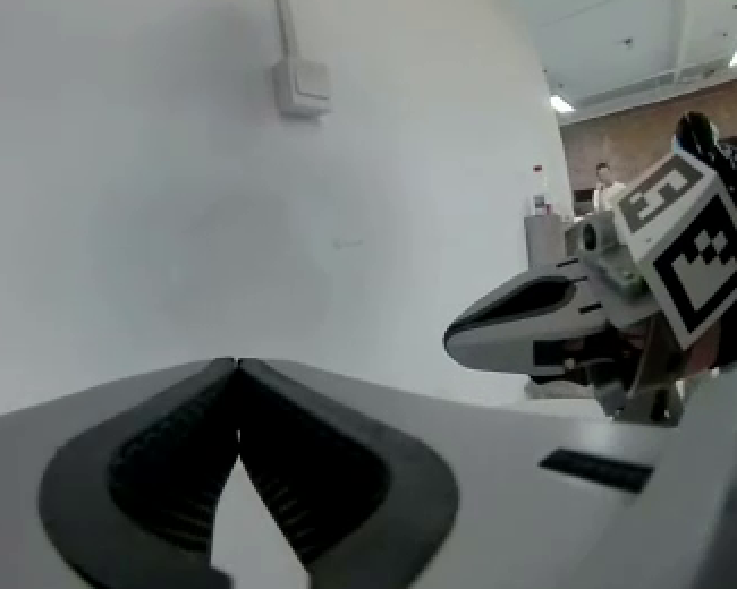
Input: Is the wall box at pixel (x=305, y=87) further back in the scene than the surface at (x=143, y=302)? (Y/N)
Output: Y
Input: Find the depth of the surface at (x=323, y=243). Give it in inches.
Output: 22 inches, roughly.
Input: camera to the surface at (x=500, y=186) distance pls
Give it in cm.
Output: Around 110 centimeters.
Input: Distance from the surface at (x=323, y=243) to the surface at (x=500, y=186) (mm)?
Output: Looks like 770 millimeters.
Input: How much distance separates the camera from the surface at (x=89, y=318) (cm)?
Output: I'd estimate 31 centimeters.
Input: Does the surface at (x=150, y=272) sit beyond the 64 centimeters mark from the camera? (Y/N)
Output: N
